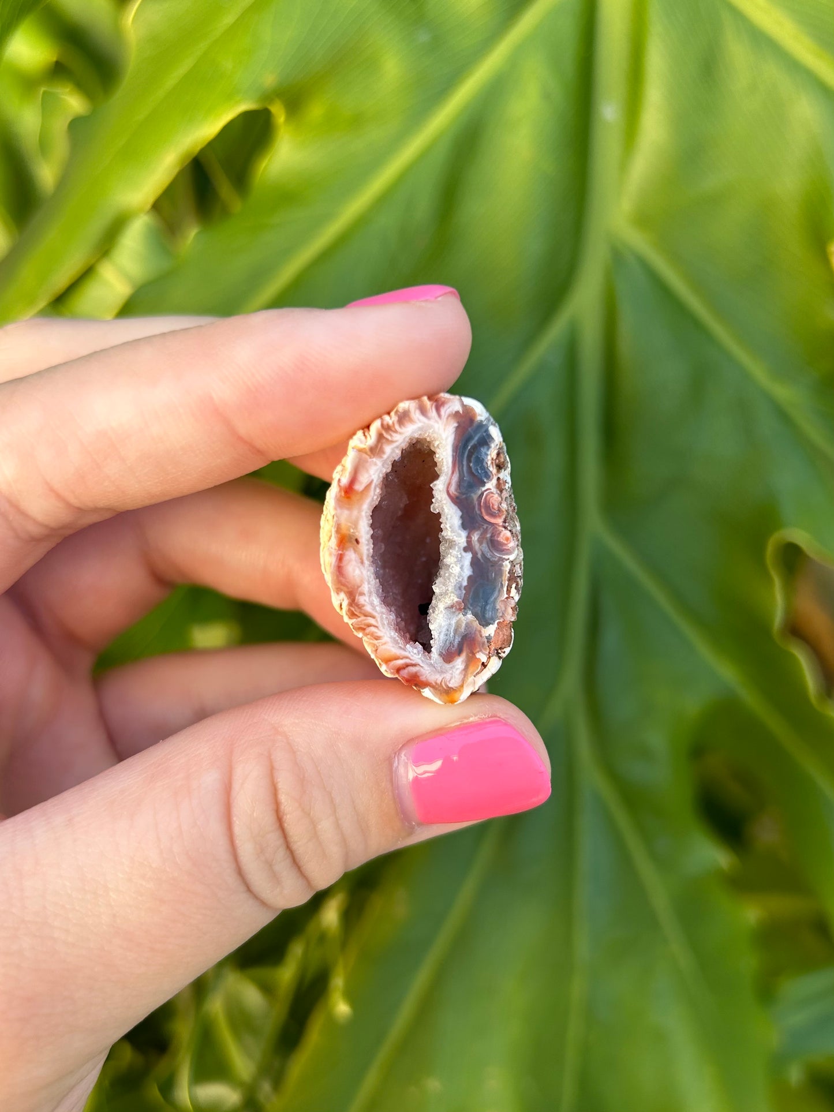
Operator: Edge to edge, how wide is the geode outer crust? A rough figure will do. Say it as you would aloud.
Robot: Two centimetres.
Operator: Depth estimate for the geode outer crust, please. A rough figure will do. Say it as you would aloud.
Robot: Twelve centimetres.
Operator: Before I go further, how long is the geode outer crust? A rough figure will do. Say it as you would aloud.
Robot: Three centimetres.
